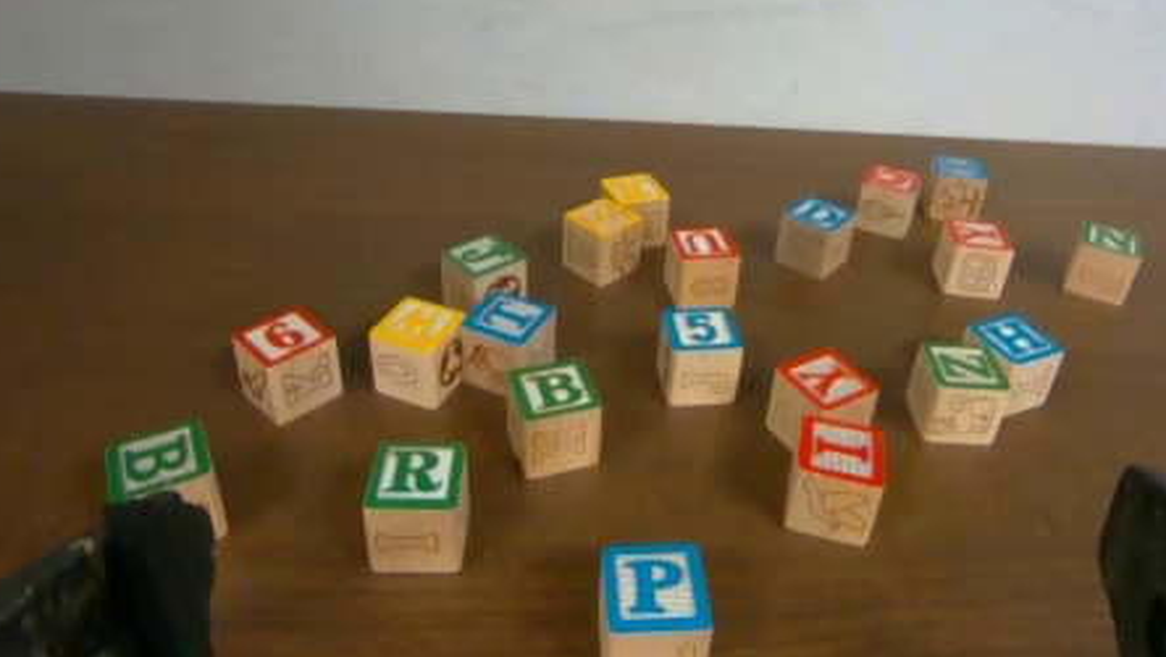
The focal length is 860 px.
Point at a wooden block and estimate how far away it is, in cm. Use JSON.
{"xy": [416, 505], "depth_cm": 27.3}
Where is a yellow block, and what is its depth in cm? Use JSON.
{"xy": [424, 324], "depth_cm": 35.6}
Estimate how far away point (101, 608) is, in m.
0.073
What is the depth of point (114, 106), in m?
0.600
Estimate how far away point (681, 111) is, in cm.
63.0
